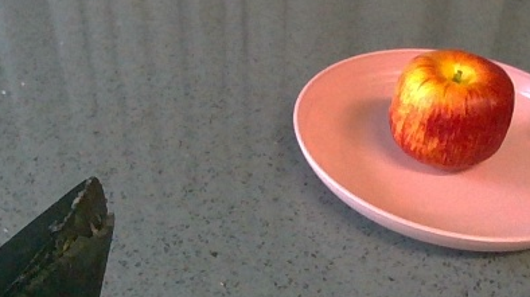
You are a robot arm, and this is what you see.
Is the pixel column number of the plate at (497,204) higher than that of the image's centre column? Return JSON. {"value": "yes"}
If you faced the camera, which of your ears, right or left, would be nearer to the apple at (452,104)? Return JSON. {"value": "left"}
